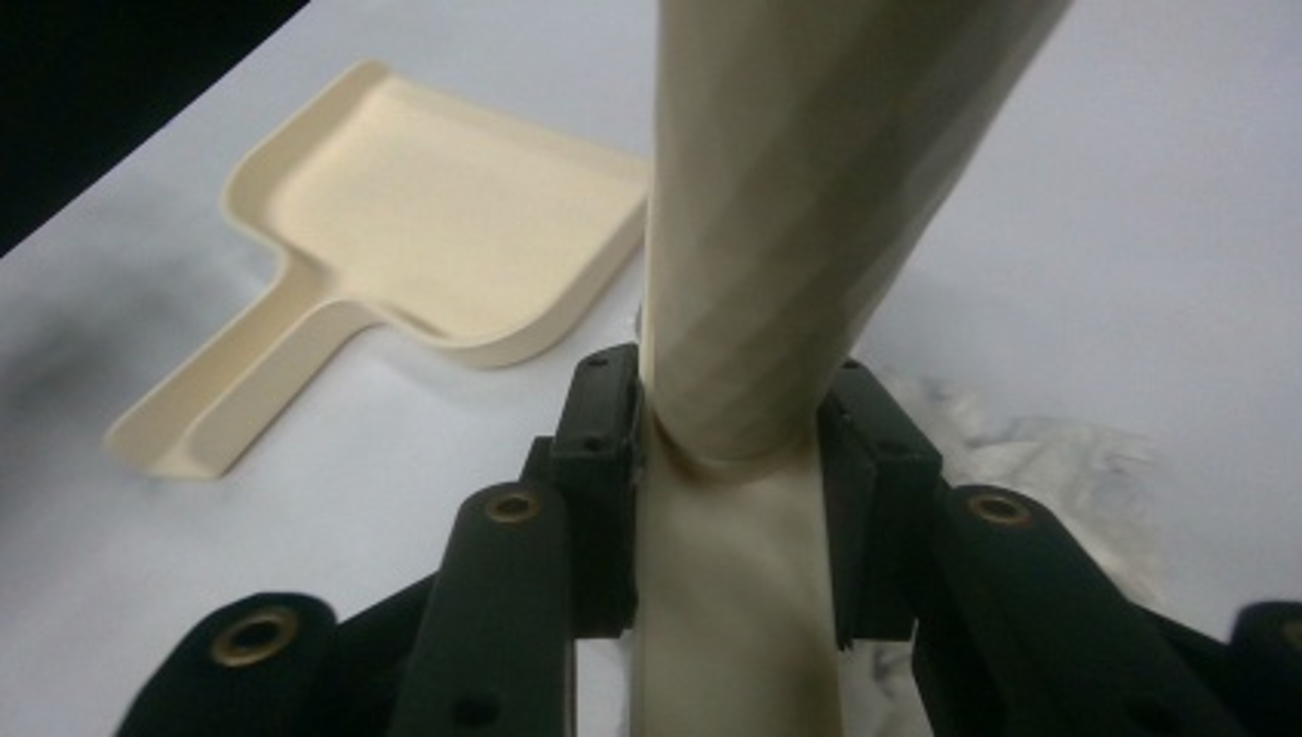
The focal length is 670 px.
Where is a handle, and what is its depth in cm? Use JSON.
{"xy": [188, 431], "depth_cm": 20.5}
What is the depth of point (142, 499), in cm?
21.9
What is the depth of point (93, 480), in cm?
22.9
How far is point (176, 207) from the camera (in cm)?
30.2
